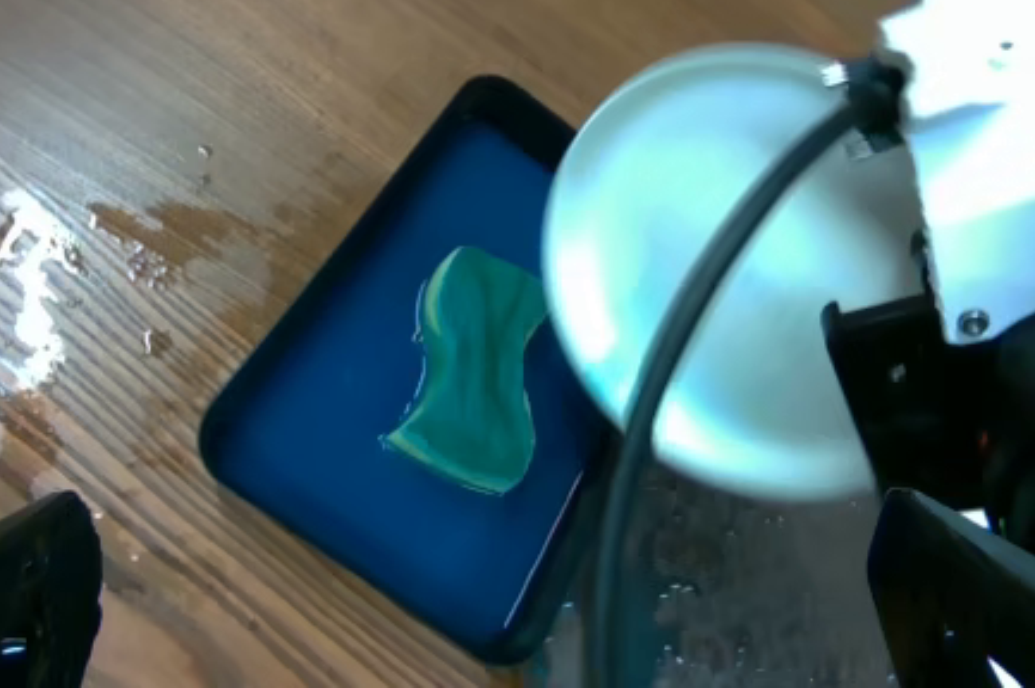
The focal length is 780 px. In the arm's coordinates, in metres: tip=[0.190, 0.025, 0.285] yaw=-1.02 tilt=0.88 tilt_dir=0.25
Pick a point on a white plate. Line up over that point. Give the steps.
White plate: at (684, 137)
Where the gripper would land: (259, 553)
Error right in the picture ≈ 0.123 m
Error up in the picture ≈ 0.146 m
Picture right, in the arm's axes = (cos(yaw), sin(yaw)) = (cos(-1.02), sin(-1.02)) = (0.523, -0.852)
Picture up, in the arm's axes = (-sin(yaw), cos(yaw)) = (0.852, 0.523)
Move = error right * picture right + error up * picture up = 0.123 * (0.523, -0.852) + 0.146 * (0.852, 0.523) = (0.189, -0.028) m
Target = tip + move = (0.190, 0.025) + (0.189, -0.028) = (0.379, -0.003) m
Distance to move = sqrt(0.189^2 + (-0.028)^2) = 0.191 m
Lined up before moving (within 0.02 m)? 0.191 >= 0.02, so no
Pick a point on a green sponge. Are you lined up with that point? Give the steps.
Green sponge: at (467, 428)
Where the gripper would land: (259, 553)
Error right in the picture ≈ 0.090 m
Error up in the picture ≈ 0.059 m
Picture right, in the arm's axes = (cos(yaw), sin(yaw)) = (cos(-1.02), sin(-1.02)) = (0.523, -0.852)
Picture up, in the arm's axes = (-sin(yaw), cos(yaw)) = (0.852, 0.523)
Move = error right * picture right + error up * picture up = 0.090 * (0.523, -0.852) + 0.059 * (0.852, 0.523) = (0.097, -0.046) m
Target = tip + move = (0.190, 0.025) + (0.097, -0.046) = (0.287, -0.021) m
Distance to move = sqrt(0.097^2 + (-0.046)^2) = 0.107 m
Lined up (within 0.02 m)? 0.107 >= 0.02, so no
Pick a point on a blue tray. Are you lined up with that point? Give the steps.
Blue tray: at (467, 555)
Where the gripper would land: (259, 553)
Error right in the picture ≈ 0.100 m
Error up in the picture ≈ 0.001 m
Picture right, in the arm's axes = (cos(yaw), sin(yaw)) = (cos(-1.02), sin(-1.02)) = (0.523, -0.852)
Picture up, in the arm's axes = (-sin(yaw), cos(yaw)) = (0.852, 0.523)
Move = error right * picture right + error up * picture up = 0.100 * (0.523, -0.852) + 0.001 * (0.852, 0.523) = (0.053, -0.085) m
Target = tip + move = (0.190, 0.025) + (0.053, -0.085) = (0.243, -0.060) m
Distance to move = sqrt(0.053^2 + (-0.085)^2) = 0.100 m
Lined up (within 0.02 m)? 0.100 >= 0.02, so no
